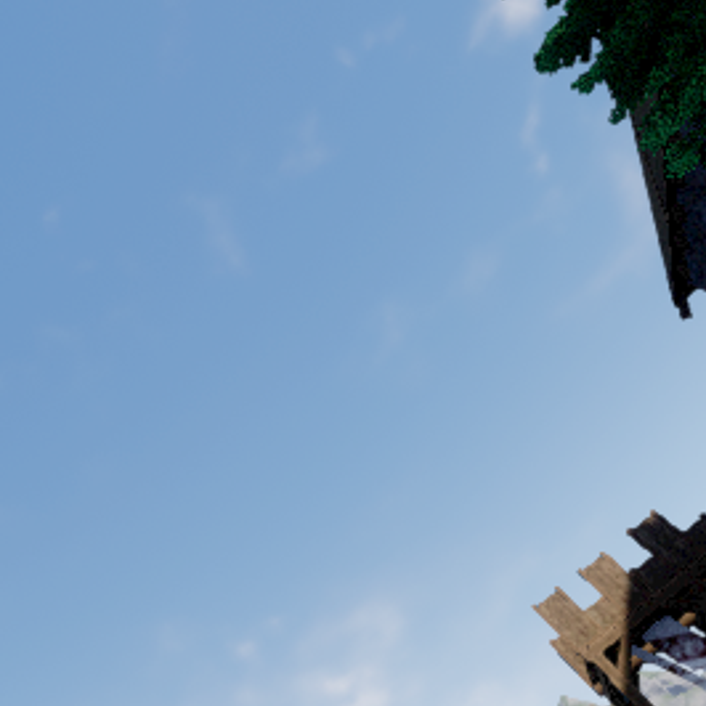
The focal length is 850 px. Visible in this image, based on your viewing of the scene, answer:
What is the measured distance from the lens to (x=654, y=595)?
1053 inches

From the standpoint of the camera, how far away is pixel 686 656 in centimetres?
2586

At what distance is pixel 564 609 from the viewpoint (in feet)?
90.1

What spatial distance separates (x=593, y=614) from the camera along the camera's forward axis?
88.8 feet

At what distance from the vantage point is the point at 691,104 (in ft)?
36.5

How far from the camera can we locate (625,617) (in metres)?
26.6

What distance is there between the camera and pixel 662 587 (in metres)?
26.8

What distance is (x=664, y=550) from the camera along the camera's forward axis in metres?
27.7

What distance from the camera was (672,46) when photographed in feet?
36.9
